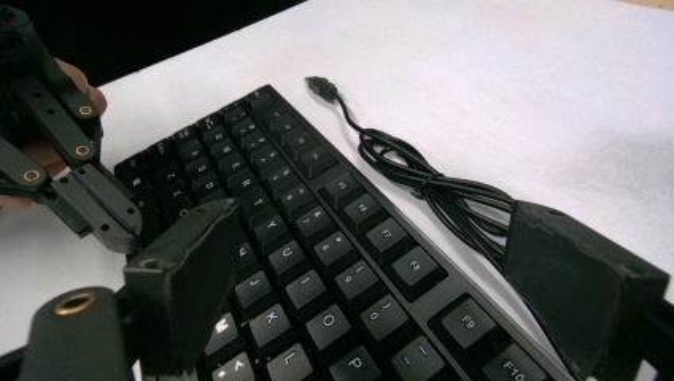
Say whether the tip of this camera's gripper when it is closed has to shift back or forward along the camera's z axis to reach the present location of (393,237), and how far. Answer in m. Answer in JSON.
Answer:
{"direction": "forward", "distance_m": 0.035}

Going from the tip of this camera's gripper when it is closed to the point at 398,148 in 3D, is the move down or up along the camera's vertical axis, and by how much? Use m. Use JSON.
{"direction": "up", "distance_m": 0.032}

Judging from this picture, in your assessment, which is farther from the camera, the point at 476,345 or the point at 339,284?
the point at 339,284

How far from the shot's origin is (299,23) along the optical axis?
0.392m

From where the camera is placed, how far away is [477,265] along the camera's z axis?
15.5cm

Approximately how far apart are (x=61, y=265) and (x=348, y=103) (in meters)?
0.215

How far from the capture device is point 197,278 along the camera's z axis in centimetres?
6.9

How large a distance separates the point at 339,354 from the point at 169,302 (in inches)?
3.18

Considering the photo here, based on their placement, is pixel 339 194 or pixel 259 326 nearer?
pixel 259 326

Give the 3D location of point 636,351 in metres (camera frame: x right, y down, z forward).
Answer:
(0.053, 0.029, 0.061)

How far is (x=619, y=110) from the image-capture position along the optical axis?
20.3 centimetres

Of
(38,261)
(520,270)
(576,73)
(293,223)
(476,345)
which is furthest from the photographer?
(576,73)

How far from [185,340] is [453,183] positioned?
0.143 m

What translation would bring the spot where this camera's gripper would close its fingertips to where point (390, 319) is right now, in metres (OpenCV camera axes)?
(0.011, 0.040, 0.013)

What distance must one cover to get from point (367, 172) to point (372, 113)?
61 millimetres

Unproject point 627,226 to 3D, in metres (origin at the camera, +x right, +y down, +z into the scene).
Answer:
(0.130, 0.016, 0.153)

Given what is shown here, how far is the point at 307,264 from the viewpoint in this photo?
0.151 m

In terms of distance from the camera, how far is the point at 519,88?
0.236 m

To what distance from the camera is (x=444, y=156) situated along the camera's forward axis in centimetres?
20.6

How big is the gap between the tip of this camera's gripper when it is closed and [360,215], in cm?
4.7

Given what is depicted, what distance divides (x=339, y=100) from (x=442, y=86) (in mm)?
77

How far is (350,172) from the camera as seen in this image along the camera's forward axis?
18.5 cm

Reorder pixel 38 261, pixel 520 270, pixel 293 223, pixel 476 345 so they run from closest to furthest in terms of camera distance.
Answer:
pixel 520 270
pixel 476 345
pixel 293 223
pixel 38 261

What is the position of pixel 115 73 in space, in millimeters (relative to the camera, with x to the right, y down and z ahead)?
(-290, -153, 450)

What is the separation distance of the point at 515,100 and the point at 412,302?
16.6 centimetres

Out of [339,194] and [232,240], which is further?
[339,194]

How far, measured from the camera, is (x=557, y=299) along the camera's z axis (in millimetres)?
74
